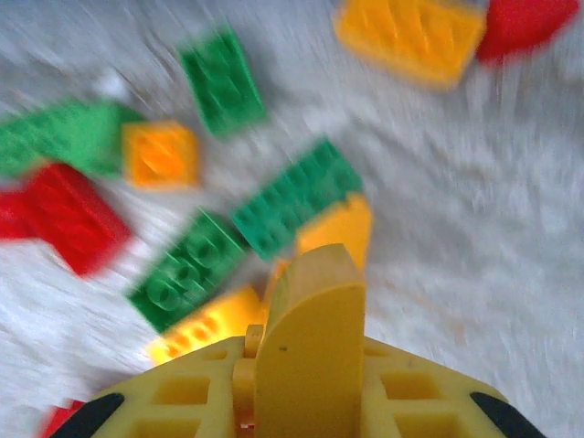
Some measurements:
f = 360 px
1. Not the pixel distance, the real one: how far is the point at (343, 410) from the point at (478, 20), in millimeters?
about 176 mm
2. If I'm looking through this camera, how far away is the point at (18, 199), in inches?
about 8.0 in
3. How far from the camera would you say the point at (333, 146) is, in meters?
about 0.175 m
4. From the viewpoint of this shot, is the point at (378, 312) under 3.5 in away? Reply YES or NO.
NO
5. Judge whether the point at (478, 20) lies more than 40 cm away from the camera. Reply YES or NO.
NO
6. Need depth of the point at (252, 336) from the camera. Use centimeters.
about 8.2 cm
